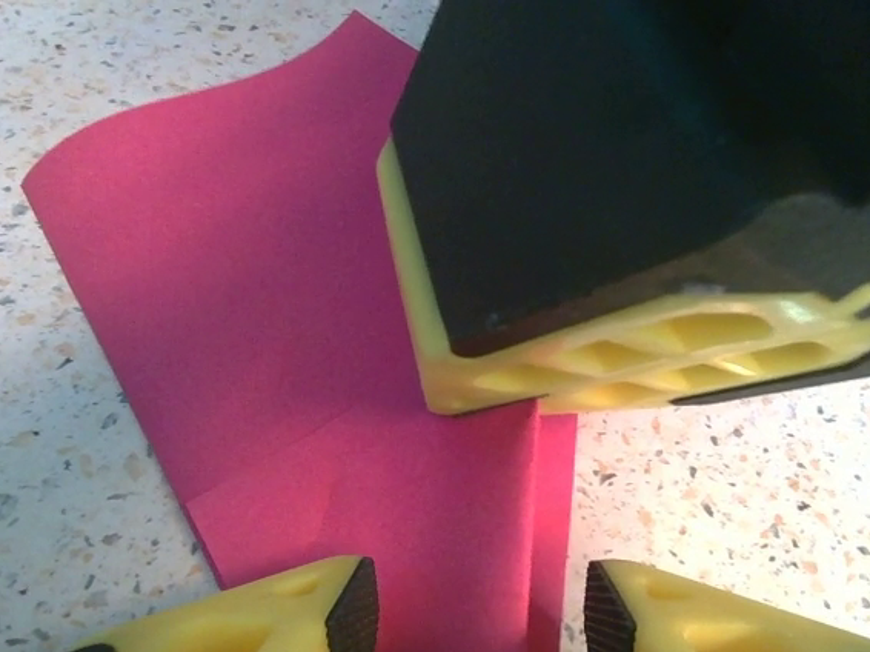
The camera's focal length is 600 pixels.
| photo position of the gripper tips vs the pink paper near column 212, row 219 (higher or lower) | Lower |
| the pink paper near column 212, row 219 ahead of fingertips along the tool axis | 7.2 cm |
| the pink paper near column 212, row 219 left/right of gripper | Left |
